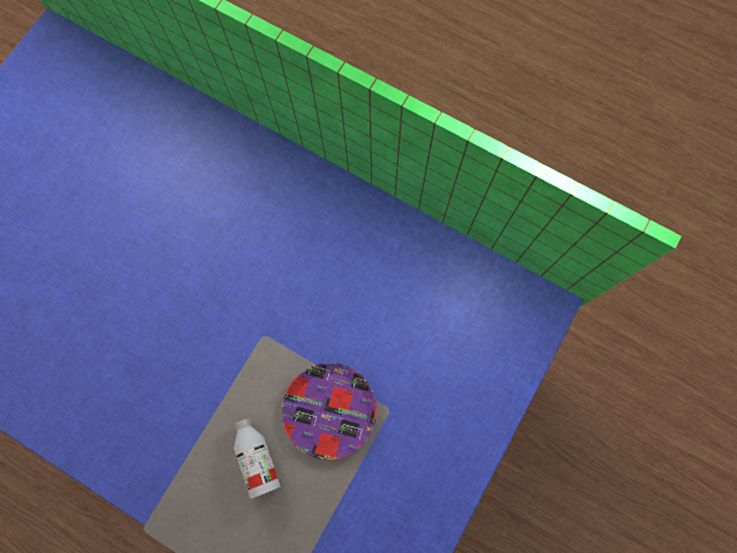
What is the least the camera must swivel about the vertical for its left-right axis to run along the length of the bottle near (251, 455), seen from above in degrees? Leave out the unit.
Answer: 69
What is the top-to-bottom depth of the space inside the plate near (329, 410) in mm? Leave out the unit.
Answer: 14
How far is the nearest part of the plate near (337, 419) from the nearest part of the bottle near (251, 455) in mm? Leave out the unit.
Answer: 40
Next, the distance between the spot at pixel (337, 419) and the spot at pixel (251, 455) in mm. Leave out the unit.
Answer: 169
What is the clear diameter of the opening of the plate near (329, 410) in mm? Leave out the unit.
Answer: 170
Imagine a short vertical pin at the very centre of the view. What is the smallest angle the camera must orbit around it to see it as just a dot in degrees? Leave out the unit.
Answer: 14
